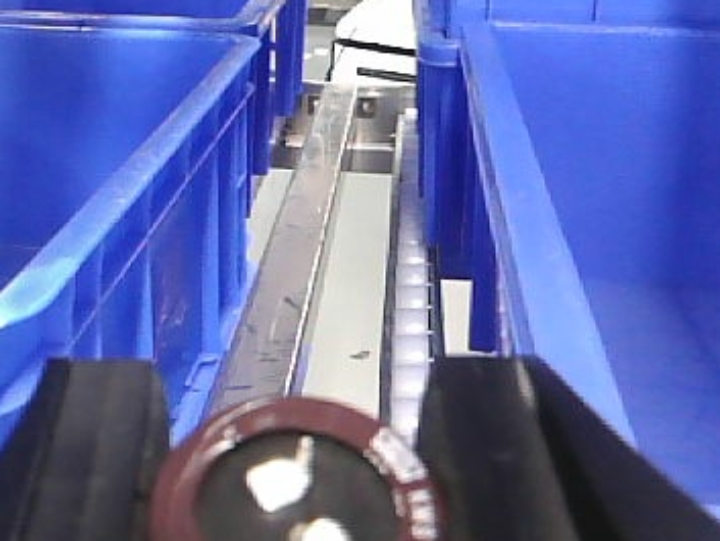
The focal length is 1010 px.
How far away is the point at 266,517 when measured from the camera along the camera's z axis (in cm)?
8.9

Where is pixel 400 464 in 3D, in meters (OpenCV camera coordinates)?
(0.004, 0.017, 0.094)

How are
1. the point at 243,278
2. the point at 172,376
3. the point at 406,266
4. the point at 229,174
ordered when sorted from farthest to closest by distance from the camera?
the point at 406,266, the point at 243,278, the point at 229,174, the point at 172,376

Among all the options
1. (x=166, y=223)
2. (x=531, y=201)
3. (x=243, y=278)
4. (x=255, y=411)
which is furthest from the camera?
(x=243, y=278)

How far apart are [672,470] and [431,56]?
11.34 inches

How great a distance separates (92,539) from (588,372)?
0.17 meters

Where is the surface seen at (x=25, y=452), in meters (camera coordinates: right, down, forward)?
(-0.030, 0.016, 0.092)

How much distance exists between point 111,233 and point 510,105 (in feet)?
0.60

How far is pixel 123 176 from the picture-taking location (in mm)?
359

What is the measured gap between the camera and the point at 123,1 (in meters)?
1.00

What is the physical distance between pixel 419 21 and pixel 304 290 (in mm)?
214

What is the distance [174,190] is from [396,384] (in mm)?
222

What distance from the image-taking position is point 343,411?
0.10 meters

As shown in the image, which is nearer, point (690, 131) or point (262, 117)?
point (690, 131)

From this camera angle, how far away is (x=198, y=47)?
0.62 m

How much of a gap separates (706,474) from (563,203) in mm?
197

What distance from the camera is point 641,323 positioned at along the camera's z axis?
618 millimetres

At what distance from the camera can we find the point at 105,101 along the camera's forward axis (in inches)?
24.98

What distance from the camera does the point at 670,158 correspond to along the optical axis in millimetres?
625

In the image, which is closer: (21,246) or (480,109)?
(480,109)

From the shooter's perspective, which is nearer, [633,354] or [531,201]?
[531,201]

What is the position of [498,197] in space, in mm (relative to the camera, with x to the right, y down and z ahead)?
(46, -24, 337)

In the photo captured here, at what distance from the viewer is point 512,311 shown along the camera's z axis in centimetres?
28.1
